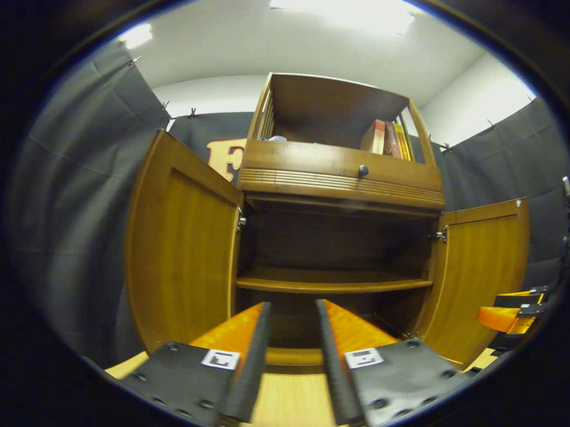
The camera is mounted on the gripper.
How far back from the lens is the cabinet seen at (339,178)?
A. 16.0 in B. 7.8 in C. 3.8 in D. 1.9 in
A.
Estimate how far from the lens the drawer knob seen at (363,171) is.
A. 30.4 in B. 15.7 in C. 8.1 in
B.
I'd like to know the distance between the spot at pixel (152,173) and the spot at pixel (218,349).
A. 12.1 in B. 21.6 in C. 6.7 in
C.
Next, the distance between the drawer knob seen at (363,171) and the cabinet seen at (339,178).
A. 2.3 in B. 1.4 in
A.
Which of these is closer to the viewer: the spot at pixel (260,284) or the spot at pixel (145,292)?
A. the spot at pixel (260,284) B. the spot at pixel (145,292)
B.
